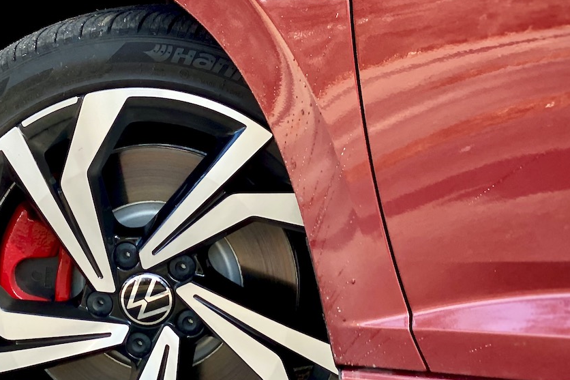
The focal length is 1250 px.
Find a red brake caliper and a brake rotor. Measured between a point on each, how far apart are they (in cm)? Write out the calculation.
Red brake caliper: at (28, 248), depth ~ 156.5 cm
Brake rotor: at (226, 257), depth ~ 152.7 cm
Gap in the image plane ~ 24.8 cm
Depth gap = 156.5 - 152.7 = 3.8 cm
Straight-line distance = sqrt(gap in the image plane**2 + depth gap**2) = sqrt(24.8**2 + 3.8**2) = 25.1 cm
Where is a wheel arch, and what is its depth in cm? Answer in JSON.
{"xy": [221, 19], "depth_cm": 135.3}
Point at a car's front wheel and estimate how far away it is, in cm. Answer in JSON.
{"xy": [111, 297], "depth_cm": 147.4}
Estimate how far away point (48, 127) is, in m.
1.46
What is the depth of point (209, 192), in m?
1.42
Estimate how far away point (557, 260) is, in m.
1.25
